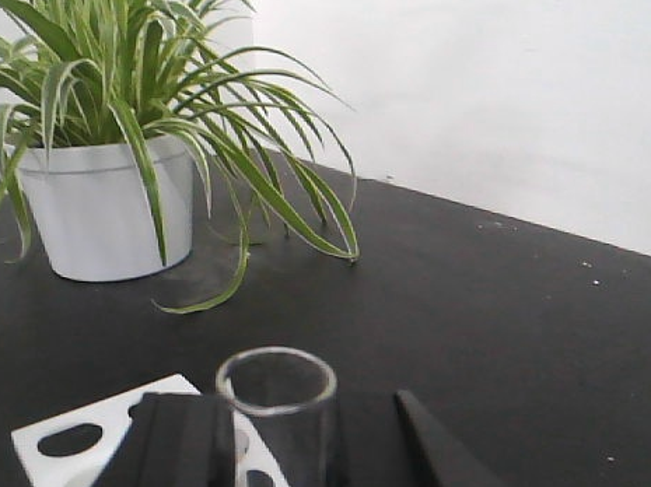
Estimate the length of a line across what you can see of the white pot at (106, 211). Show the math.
True size ≈ 14.7 cm
Endpoints: (34, 219), (193, 203)
Apparent size = √((193 − 34)² + (219 − 203)²) = 160 px
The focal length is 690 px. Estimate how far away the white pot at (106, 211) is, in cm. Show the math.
Distance = focal length × true size ÷ apparent size = 690 × 14.7 ÷ 160 = 63.4 cm
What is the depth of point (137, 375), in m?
0.475
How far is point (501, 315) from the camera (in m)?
0.523
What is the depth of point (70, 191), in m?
0.599
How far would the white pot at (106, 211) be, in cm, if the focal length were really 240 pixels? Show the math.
Distance = focal length × true size ÷ apparent size = 240 × 14.7 ÷ 160 = 22.1 cm
